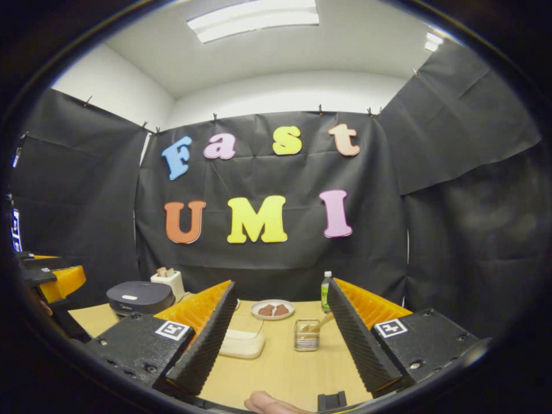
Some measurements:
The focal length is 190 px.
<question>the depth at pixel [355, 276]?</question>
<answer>It's about 0.929 m away.</answer>
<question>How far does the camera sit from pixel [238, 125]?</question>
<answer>Around 1.216 m.</answer>
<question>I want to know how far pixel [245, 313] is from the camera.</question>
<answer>Estimated at 0.694 m.</answer>
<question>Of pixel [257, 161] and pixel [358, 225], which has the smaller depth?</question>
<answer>It looks like pixel [358, 225] is nearer.</answer>
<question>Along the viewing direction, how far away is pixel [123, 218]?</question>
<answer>0.953 m from the camera.</answer>
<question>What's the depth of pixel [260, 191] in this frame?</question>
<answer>Roughly 1.112 m.</answer>
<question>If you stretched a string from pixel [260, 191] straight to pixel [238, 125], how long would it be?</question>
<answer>Estimated: 0.604 m.</answer>
